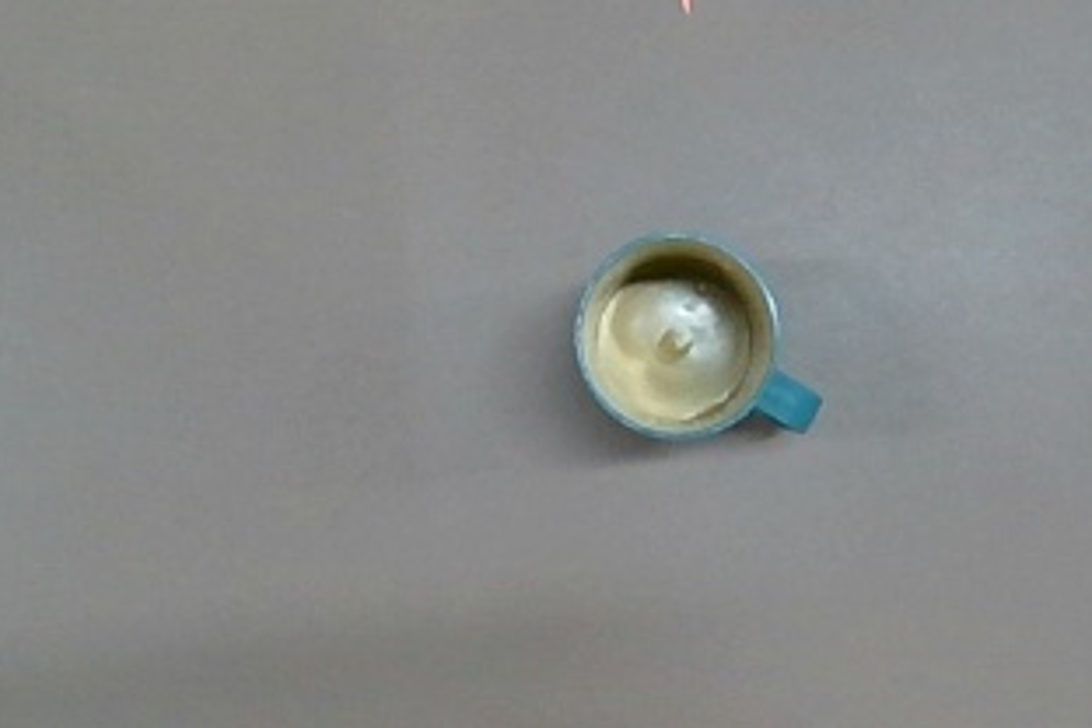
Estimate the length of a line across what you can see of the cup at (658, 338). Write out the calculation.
Actual size ≈ 8.9 cm
Opposite edges: (575, 344), (777, 330)
Size in the image = √((777 − 575)² + (344 − 330)²) = 202 px
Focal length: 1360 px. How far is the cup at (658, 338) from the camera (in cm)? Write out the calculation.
Depth = focal length × actual size ÷ size in the image = 1360 × 8.9 ÷ 202 = 59.9 cm
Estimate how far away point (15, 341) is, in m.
0.62
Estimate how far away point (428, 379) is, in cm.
63.2
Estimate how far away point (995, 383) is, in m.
0.64
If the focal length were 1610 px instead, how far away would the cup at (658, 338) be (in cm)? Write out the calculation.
Depth = focal length × actual size ÷ size in the image = 1610 × 8.9 ÷ 202 = 70.9 cm
